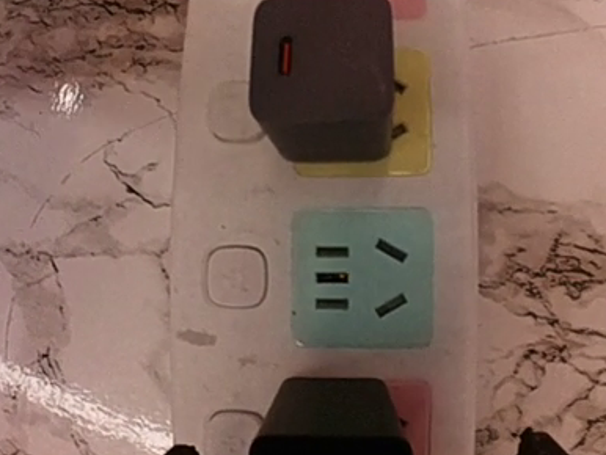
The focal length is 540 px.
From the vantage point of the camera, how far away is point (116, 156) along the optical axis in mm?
172

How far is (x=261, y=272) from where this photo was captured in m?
0.132

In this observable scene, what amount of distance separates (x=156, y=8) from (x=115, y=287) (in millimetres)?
96

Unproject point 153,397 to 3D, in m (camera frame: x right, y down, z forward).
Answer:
(-0.048, 0.055, 0.165)

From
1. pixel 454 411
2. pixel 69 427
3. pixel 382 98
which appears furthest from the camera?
pixel 69 427

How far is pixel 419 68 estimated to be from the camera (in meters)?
0.131

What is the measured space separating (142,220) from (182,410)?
0.065 metres

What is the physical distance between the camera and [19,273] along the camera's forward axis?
0.572 ft

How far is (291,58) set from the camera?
0.102 metres

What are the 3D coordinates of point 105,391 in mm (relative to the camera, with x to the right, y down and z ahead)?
(-66, 54, 167)

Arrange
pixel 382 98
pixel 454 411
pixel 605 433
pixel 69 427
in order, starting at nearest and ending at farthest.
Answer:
pixel 382 98 → pixel 454 411 → pixel 605 433 → pixel 69 427

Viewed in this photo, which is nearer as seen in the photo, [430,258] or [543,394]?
[430,258]

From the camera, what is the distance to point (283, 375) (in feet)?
0.425

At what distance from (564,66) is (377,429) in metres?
0.133

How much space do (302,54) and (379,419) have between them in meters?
0.069

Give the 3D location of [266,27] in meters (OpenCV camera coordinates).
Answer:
(-0.008, -0.040, 0.103)

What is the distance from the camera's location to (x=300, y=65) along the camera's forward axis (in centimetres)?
10.1

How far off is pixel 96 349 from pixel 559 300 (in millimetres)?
148

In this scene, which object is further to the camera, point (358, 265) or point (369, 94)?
point (358, 265)

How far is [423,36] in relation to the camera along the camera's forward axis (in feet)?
0.433

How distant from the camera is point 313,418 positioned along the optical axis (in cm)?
9.0

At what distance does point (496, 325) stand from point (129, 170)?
125 millimetres

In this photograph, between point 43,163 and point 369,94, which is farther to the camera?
point 43,163
